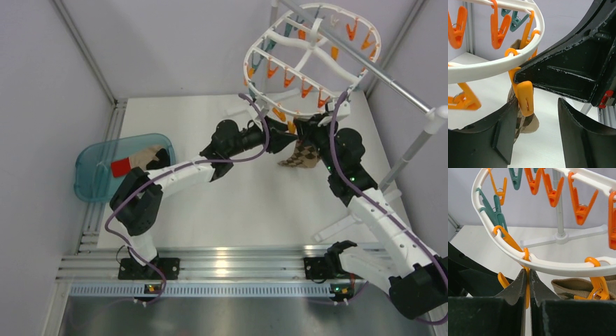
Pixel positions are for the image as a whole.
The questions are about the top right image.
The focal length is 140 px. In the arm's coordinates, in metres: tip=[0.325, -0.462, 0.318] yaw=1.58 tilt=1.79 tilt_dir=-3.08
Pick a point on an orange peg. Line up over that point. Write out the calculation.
Orange peg: at (524, 99)
Where the gripper would land: (537, 101)
Offset right in the picture ≈ -0.014 m
Offset up in the picture ≈ -0.014 m
Picture right, in the arm's axes = (cos(yaw), sin(yaw)) = (cos(1.58), sin(1.58)) = (-0.009, 1.000)
Picture up, in the arm's axes = (-sin(yaw), cos(yaw)) = (-1.000, -0.009)
Move = offset right · picture right + offset up · picture up = -0.014 · (-0.009, 1.000) + (-0.014) · (-1.000, -0.009) = (0.014, -0.014) m
Target = tip + move = (0.325, -0.462) + (0.014, -0.014) = (0.339, -0.476) m
Distance to move = √(0.014² + (-0.014)²) = 0.01980 m
Lined up to begin with (within 0.02 m)? 0.01980 < 0.02, so yes
